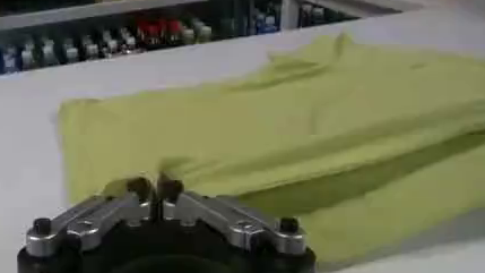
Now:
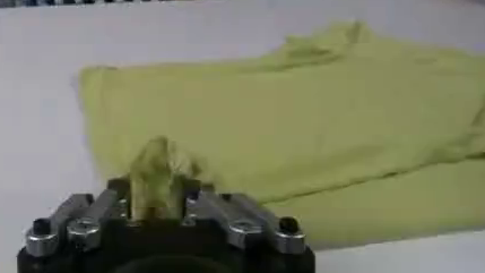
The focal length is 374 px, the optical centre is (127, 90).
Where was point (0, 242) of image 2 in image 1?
out of view
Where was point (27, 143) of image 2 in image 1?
out of view
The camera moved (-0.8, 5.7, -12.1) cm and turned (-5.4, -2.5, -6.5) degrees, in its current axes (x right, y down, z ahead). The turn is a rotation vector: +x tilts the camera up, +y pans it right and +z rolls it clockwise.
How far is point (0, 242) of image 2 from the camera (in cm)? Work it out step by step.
Match in image 1: out of view, so can't triangulate
Estimated depth ≈ 25.7 cm
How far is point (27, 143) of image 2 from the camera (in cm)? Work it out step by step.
Match in image 1: out of view, so can't triangulate
Estimated depth ≈ 35.0 cm
